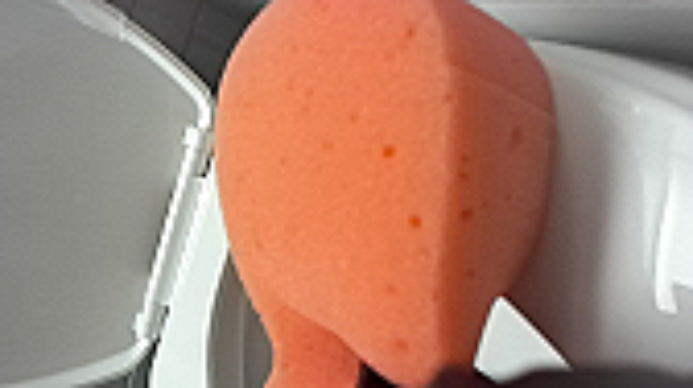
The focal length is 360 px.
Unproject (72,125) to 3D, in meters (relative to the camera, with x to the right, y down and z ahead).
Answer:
(-0.224, -0.061, 0.304)

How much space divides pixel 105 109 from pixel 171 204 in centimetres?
9.8

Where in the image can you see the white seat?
(608,208)

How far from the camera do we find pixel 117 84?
30.9cm

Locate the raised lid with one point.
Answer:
(84, 187)

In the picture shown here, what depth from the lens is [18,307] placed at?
30.8 centimetres

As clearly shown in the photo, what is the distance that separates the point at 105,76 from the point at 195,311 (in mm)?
215

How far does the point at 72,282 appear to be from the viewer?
1.059ft

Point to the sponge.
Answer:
(381,175)

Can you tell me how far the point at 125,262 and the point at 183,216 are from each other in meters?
0.072

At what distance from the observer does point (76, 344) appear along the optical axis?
0.328 meters

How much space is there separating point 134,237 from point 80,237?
4.3 centimetres

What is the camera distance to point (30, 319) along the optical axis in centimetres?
31.2

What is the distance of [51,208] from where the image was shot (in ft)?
1.016

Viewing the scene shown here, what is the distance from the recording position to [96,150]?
31.5cm

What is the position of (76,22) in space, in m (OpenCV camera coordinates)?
(-0.209, -0.140, 0.287)

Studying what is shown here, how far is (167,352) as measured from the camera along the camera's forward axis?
12.99 inches
